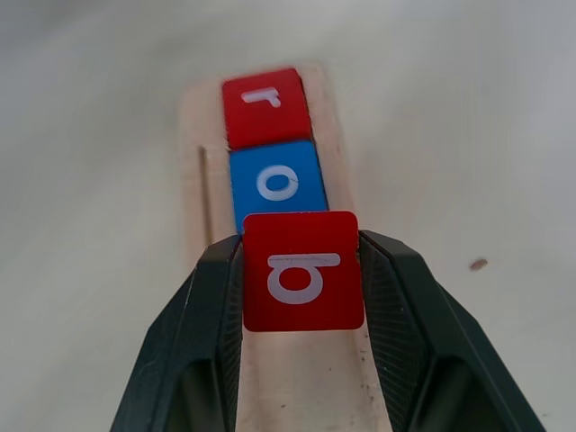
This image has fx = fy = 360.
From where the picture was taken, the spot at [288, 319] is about 3.7 inches away.
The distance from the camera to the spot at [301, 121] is 5.0 inches.
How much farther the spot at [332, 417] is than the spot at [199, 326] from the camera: 1.7 inches.
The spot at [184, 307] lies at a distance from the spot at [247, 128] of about 3.1 inches.
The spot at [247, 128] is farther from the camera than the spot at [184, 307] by 2.5 inches.
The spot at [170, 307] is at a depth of 2.6 inches.
